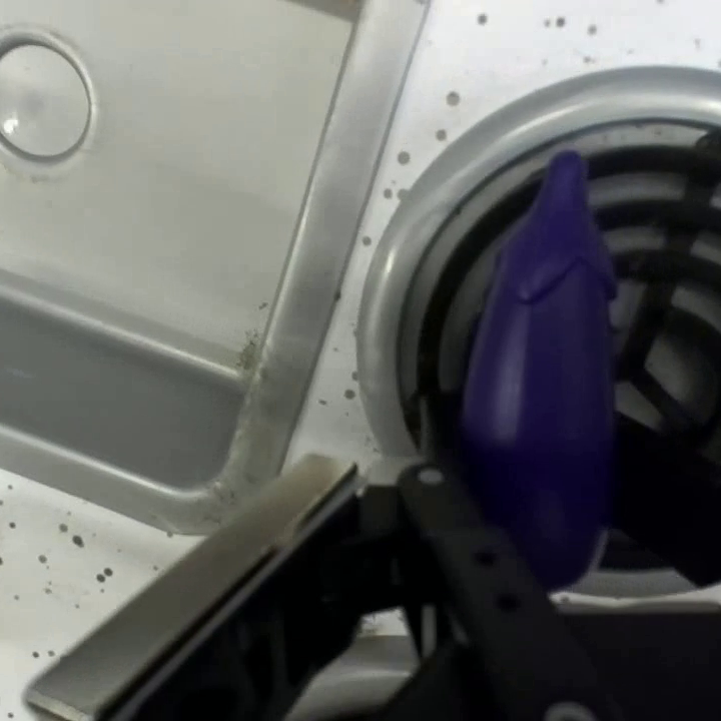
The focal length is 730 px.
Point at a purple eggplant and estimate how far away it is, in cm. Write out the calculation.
Location: (540, 340)
Edges: (467, 369), (613, 371)
Apparent span = sqrt((613 - 467)**2 + (371 - 369)**2) = 146 px
True span ~ 2.7 cm
Depth = focal length * true span / apparent span = 730 * 2.7 / 146 = 13.5 cm
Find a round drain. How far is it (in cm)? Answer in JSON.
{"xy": [37, 99], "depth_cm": 24.5}
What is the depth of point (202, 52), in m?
0.236
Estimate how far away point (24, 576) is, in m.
0.227
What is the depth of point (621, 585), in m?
0.183
